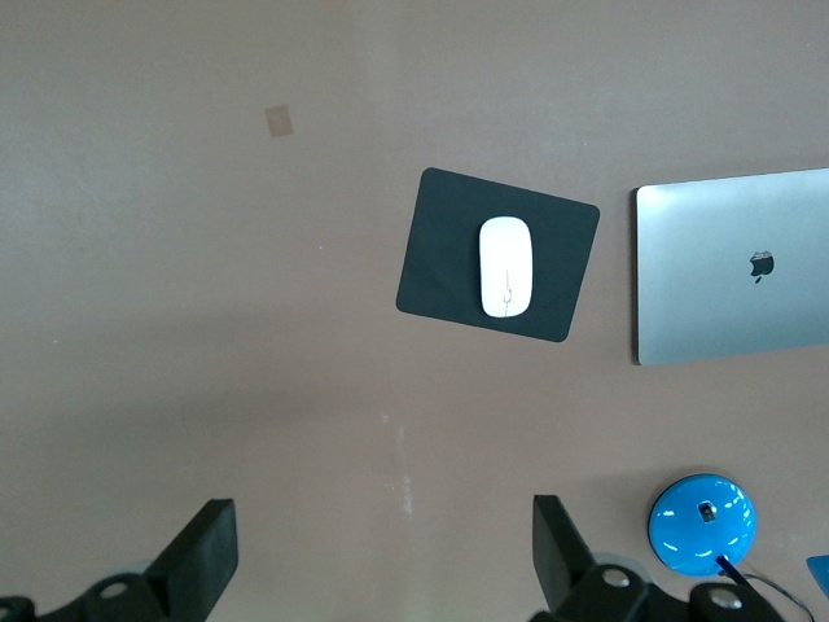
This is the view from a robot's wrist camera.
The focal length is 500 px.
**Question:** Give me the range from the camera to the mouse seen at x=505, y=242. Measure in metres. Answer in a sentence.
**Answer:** Measured from the camera, the mouse seen at x=505, y=242 is 0.558 metres away.

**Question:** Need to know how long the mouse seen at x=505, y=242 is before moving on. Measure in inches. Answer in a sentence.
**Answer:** A ruler laid along the mouse seen at x=505, y=242 would read about 4.4 inches.

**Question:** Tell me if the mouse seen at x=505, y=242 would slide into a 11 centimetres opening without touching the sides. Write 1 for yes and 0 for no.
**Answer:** 1

